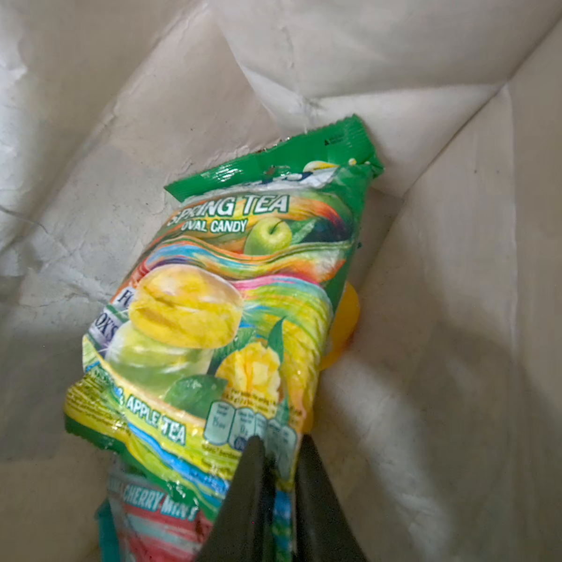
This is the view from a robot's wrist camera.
Right now, the green sweet packet near (224, 316) is 4.3 centimetres from the gripper tips.
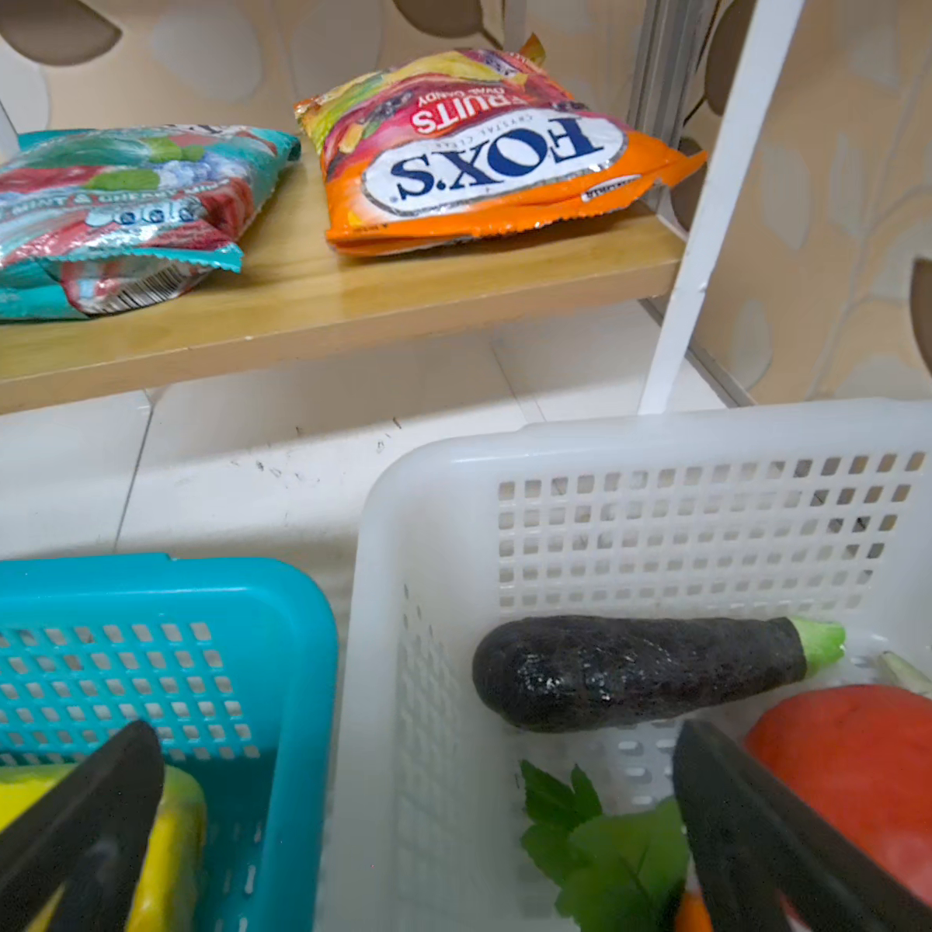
Right now, the orange packet near (487, 161) is 17.4 centimetres from the gripper tips.
